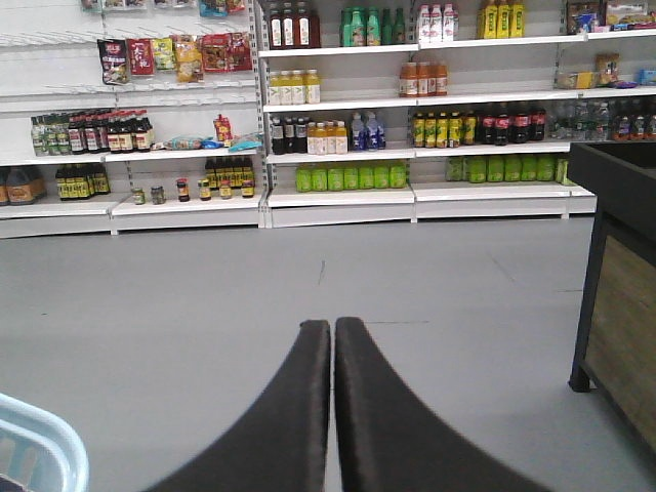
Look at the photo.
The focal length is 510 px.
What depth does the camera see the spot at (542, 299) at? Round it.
That's 212cm.
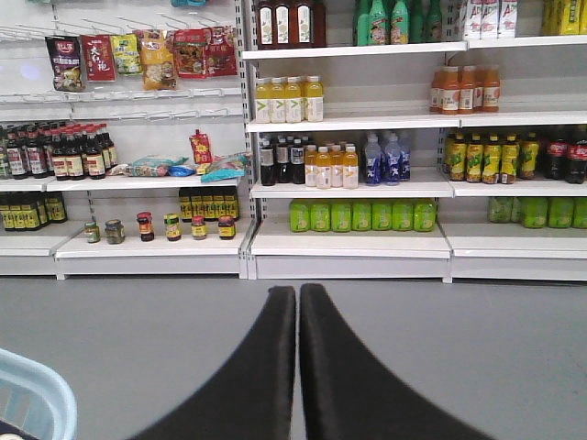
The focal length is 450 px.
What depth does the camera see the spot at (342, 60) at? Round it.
That's 212cm.
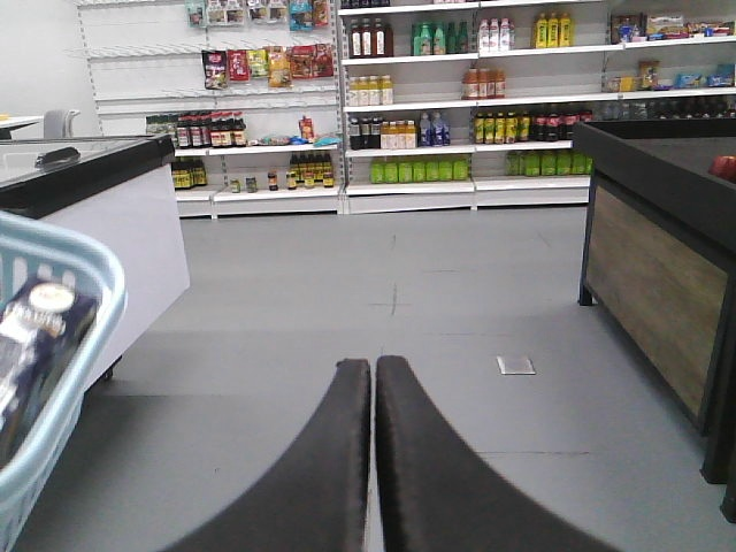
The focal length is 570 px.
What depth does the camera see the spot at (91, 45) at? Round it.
That's 413cm.
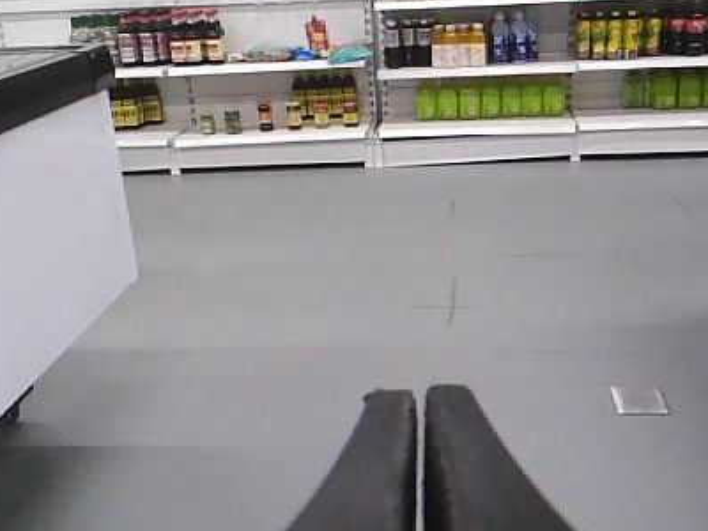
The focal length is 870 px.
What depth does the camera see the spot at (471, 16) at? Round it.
That's 401cm.
